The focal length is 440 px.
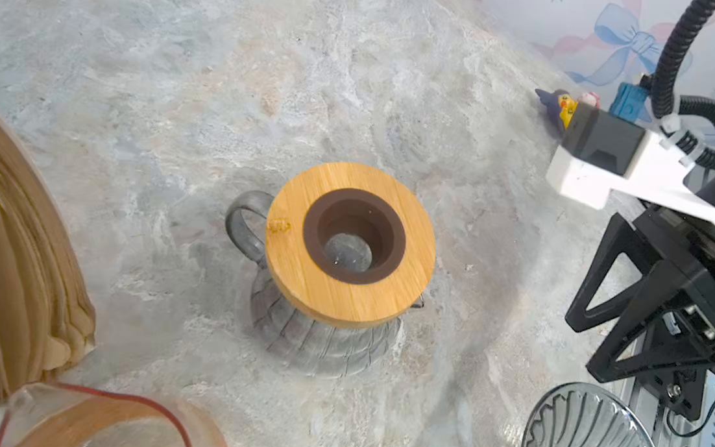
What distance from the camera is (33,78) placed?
404mm

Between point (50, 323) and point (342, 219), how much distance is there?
0.538 ft

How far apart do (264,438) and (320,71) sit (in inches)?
13.11

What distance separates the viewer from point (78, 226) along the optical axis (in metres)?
0.352

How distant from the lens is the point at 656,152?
19.0 centimetres

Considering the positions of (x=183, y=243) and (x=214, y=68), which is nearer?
(x=183, y=243)

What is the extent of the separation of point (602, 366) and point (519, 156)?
0.976ft

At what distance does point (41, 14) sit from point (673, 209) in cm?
51.3

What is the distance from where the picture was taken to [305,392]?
1.060ft

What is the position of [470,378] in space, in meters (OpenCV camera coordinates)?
(0.094, 0.121, 0.348)

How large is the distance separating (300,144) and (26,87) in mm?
201

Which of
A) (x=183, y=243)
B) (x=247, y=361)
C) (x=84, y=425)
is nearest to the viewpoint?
(x=84, y=425)

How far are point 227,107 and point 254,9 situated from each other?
0.135 m

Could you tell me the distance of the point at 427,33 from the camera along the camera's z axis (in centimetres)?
56.0

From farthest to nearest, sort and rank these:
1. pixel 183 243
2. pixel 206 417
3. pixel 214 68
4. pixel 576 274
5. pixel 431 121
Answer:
pixel 431 121 → pixel 214 68 → pixel 576 274 → pixel 183 243 → pixel 206 417

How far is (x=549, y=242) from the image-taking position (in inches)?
17.15

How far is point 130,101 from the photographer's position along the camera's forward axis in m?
0.413

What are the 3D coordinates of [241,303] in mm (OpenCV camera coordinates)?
(-81, 56, 347)

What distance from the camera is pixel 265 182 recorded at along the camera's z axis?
40.2 cm

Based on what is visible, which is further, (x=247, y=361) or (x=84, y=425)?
(x=247, y=361)

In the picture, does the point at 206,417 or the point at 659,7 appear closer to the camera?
the point at 206,417

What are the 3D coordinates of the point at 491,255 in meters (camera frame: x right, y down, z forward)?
(0.133, 0.030, 0.413)

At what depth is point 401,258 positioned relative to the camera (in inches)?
10.39
